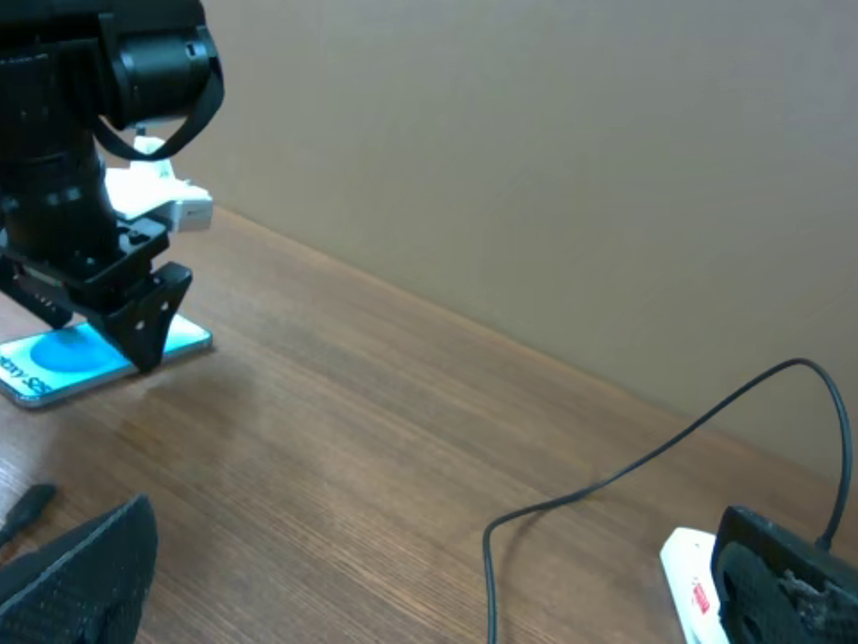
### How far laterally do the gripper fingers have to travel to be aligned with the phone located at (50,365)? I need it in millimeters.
About 252 millimeters left, I think.

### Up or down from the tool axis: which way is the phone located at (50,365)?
Move the gripper down.

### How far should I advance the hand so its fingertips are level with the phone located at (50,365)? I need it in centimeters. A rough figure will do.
25 centimeters ahead.

